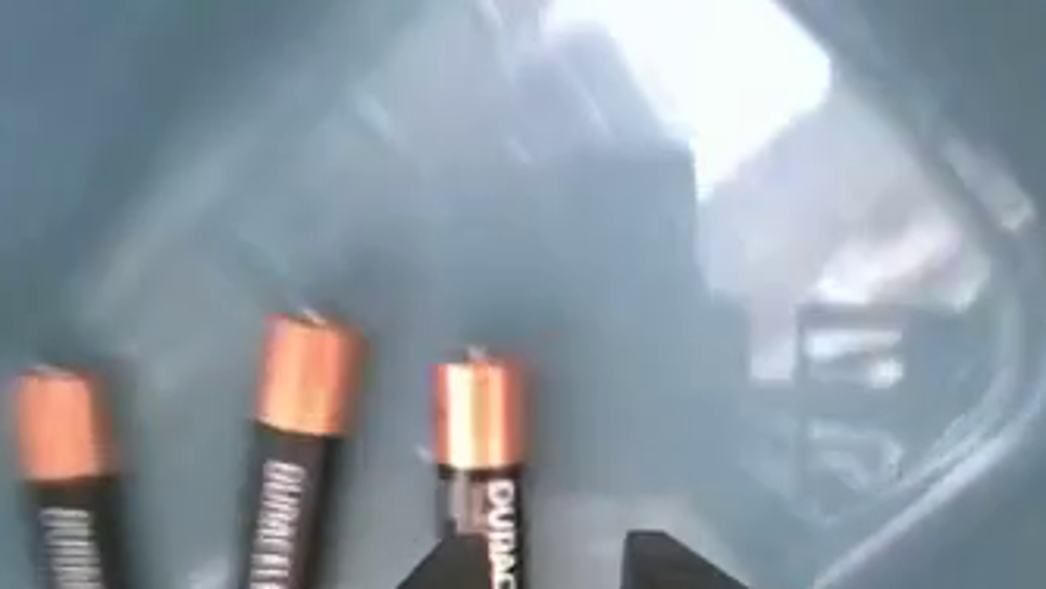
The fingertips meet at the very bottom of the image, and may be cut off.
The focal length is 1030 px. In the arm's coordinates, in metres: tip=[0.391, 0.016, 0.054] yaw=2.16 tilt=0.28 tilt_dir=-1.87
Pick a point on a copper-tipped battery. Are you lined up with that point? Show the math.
Copper-tipped battery: pixel (477, 386)
Where the gripper would land: (581, 476)
Gap right in the image: about -0.015 m
Gap up in the image: about 0.016 m
Image right, in the arm's axes = (cos(yaw), sin(yaw)) = (cos(2.16), sin(2.16)) = (-0.556, 0.831)
Image up, in the arm's axes = (-sin(yaw), cos(yaw)) = (-0.831, -0.556)
Move = gap right * image right + gap up * image up = -0.015 * (-0.556, 0.831) + 0.016 * (-0.831, -0.556) = (-0.005, -0.021) m
New position = tip + move = (0.391, 0.016) + (-0.005, -0.021) = (0.386, -0.005) m
Length of the move = sqrt((-0.005)^2 + (-0.021)^2) = 0.022 m
Lined up (within 0.02 m)? 0.022 >= 0.02, so no
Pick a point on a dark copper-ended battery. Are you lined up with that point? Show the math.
Dark copper-ended battery: pixel (57, 399)
Where the gripper would land: (581, 476)
Gap right in the image: about -0.081 m
Gap up in the image: about 0.013 m
Image right, in the arm's axes = (cos(yaw), sin(yaw)) = (cos(2.16), sin(2.16)) = (-0.556, 0.831)
Image up, in the arm's axes = (-sin(yaw), cos(yaw)) = (-0.831, -0.556)
Move = gap right * image right + gap up * image up = -0.081 * (-0.556, 0.831) + 0.013 * (-0.831, -0.556) = (0.034, -0.075) m
New position = tip + move = (0.391, 0.016) + (0.034, -0.075) = (0.425, -0.059) m
Length of the move = sqrt(0.034^2 + (-0.075)^2) = 0.082 m
Lined up (within 0.02 m)? 0.082 >= 0.02, so no
